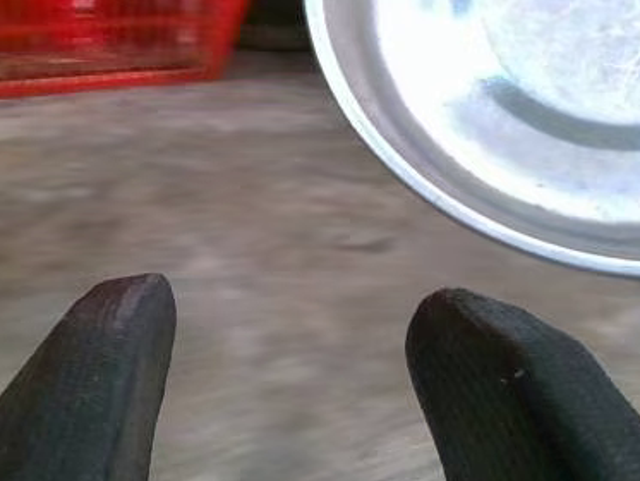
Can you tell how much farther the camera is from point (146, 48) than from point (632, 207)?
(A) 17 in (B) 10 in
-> B
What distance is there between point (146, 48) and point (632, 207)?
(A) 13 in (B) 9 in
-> A
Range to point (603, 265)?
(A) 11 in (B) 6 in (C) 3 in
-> B
